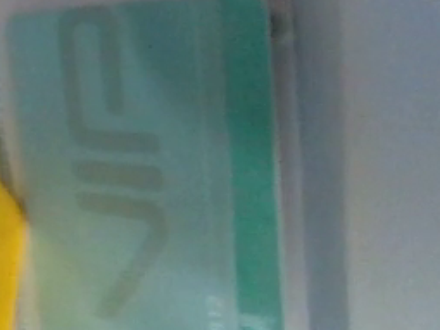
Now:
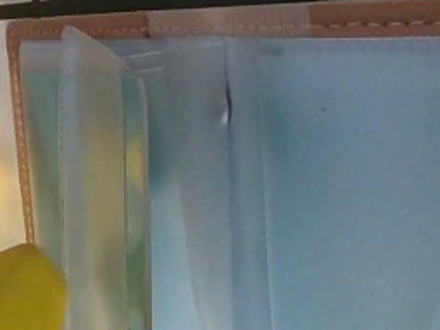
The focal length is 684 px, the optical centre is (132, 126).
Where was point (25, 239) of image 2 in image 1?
out of view
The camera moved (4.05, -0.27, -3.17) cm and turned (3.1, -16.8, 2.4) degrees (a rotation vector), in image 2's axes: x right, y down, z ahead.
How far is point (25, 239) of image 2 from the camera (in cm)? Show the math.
Match in image 1: out of view, so can't triangulate
Depth ≈ 20.3 cm
